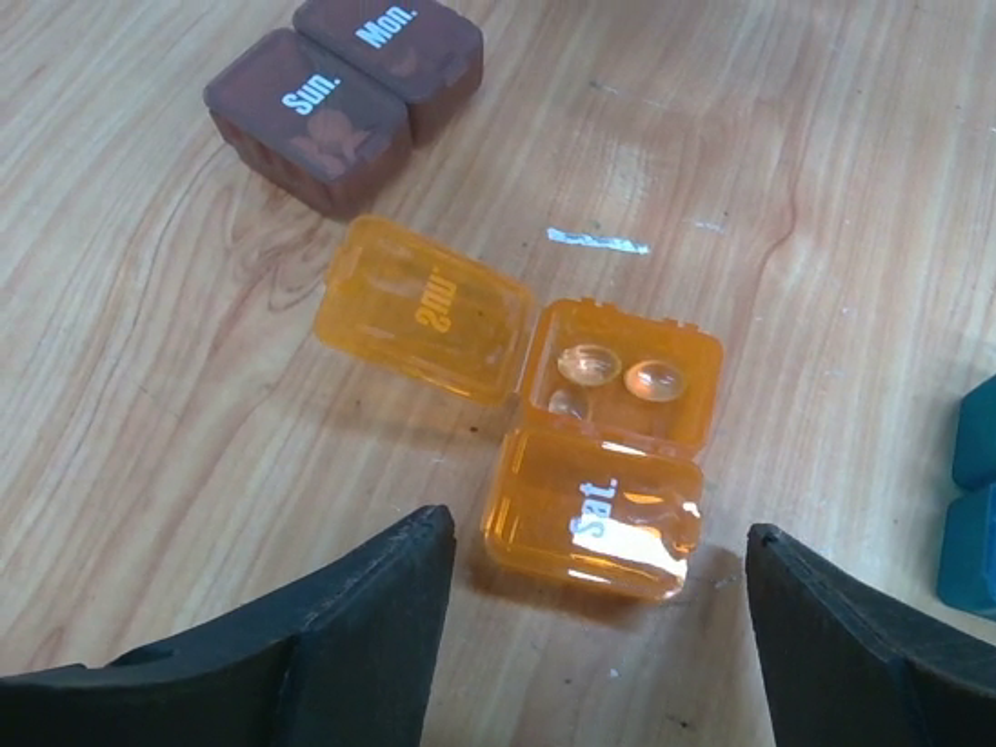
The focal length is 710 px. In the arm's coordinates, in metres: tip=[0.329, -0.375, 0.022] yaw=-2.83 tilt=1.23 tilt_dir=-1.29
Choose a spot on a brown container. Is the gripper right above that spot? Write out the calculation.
Brown container: at (309, 122)
Spot straight below the gripper: (589, 530)
Error right in the image ≈ -0.065 m
Error up in the image ≈ 0.084 m
Image right, in the arm's axes = (cos(yaw), sin(yaw)) = (cos(-2.83), sin(-2.83)) = (-0.952, -0.307)
Image up, in the arm's axes = (-sin(yaw), cos(yaw)) = (0.307, -0.952)
Move = error right · image right + error up · image up = -0.065 · (-0.952, -0.307) + 0.084 · (0.307, -0.952) = (0.088, -0.060) m
New position = tip + move = (0.329, -0.375) + (0.088, -0.060) = (0.417, -0.435) m
Length of the move = √(0.088² + (-0.060)²) = 0.107 m
Lined up (within 0.02 m)? 0.107 ≥ 0.02, so no
